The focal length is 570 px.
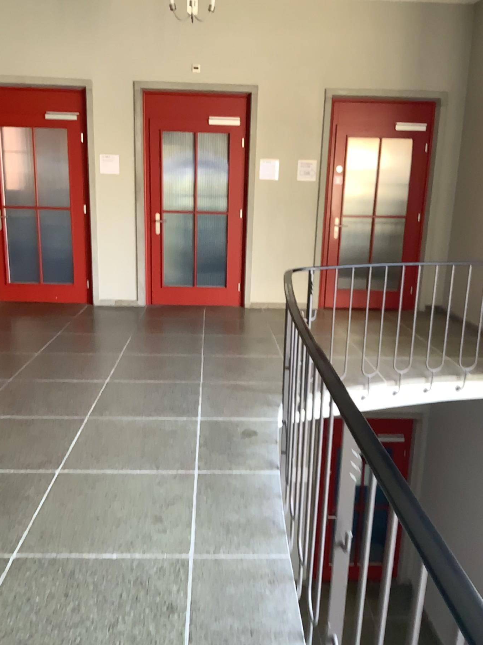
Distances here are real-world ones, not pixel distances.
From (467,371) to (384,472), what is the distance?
3.82 metres

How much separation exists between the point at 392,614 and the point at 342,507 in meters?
0.41

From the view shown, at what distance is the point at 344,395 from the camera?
156 cm

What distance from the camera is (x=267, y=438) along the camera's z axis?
3329 mm

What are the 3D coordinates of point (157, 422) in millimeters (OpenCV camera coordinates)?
(-513, 611, 3514)

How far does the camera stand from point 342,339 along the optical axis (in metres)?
4.46

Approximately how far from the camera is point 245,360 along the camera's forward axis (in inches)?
186

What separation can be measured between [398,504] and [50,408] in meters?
2.99

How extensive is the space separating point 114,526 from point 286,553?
2.40ft

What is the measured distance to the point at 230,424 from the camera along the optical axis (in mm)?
3516

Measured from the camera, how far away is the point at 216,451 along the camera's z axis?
124 inches

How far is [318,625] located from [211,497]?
1.09 metres

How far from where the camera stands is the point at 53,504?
2576 mm

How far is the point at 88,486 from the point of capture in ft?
9.01

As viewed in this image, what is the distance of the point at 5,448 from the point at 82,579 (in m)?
1.24

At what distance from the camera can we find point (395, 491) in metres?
1.10

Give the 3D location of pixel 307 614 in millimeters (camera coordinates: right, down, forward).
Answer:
(216, 956, 1878)

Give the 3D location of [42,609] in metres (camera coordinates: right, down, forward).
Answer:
(-0.68, 0.98, 1.96)
